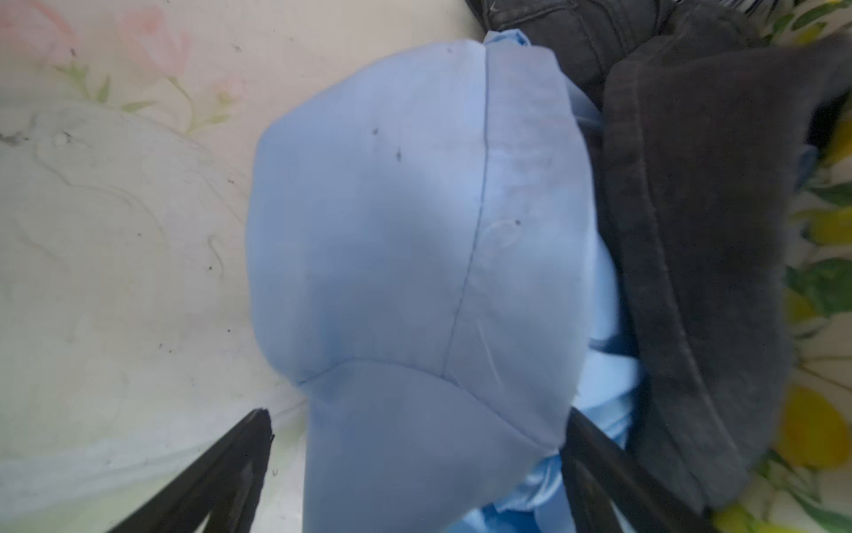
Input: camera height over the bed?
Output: approximately 0.153 metres
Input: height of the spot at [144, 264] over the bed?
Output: approximately 0.000 metres
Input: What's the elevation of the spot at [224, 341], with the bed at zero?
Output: approximately 0.000 metres
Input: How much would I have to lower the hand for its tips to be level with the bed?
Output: approximately 0.061 metres
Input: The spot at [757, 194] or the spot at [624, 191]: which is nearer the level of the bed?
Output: the spot at [624, 191]
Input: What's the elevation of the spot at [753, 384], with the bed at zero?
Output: approximately 0.112 metres
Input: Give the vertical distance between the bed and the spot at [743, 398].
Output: approximately 0.110 metres
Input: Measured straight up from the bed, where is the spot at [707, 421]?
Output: approximately 0.103 metres
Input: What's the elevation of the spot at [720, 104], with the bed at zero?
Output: approximately 0.110 metres
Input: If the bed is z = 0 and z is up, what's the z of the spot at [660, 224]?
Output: approximately 0.099 metres
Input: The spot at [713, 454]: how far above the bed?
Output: approximately 0.101 metres
